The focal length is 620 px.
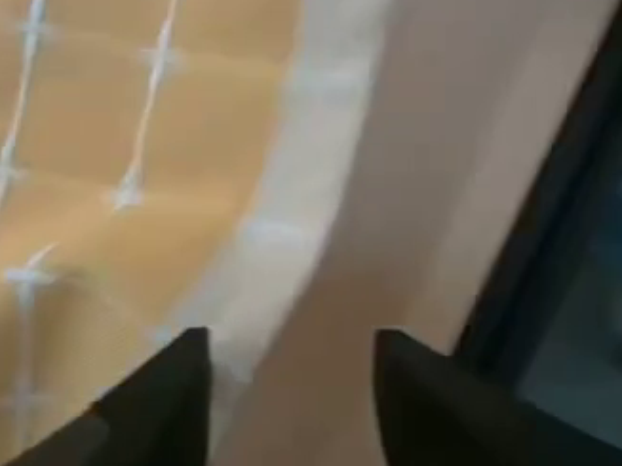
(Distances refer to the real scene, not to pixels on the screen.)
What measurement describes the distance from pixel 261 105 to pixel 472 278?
71 mm

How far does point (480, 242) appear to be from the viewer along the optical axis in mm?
166

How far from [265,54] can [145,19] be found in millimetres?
31

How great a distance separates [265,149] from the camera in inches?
6.20

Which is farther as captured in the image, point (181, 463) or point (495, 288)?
point (495, 288)

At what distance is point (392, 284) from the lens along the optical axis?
0.535 feet

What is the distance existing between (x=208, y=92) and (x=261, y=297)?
0.054 metres

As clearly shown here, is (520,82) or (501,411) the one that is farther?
(520,82)

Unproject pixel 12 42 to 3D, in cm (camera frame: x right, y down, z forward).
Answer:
(-7.5, -4.8, 14.8)

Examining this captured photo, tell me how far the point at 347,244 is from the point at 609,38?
8.6 centimetres

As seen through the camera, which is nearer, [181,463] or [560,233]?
[181,463]

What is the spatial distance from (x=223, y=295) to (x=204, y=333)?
0.057 metres

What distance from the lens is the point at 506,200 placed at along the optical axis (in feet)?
0.548

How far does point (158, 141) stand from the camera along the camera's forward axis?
0.155m

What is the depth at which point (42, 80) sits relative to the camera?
15.0 cm

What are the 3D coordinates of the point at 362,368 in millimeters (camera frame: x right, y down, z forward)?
(13, 35, 163)

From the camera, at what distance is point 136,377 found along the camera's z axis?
81 millimetres

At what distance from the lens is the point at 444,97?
0.163m

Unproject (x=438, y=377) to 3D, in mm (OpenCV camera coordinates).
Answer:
(17, 20, 86)

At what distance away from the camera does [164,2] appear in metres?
0.153

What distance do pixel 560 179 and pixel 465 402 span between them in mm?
108
